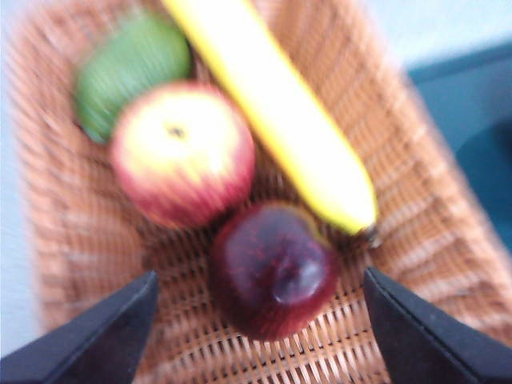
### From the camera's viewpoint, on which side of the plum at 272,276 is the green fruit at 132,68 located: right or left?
left

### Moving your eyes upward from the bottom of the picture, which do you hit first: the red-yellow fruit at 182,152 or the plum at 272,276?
the plum

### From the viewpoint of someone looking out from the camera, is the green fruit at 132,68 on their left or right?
left

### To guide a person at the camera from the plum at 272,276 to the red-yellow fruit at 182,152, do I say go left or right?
left

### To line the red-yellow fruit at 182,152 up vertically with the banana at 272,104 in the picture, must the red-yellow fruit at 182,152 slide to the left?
no

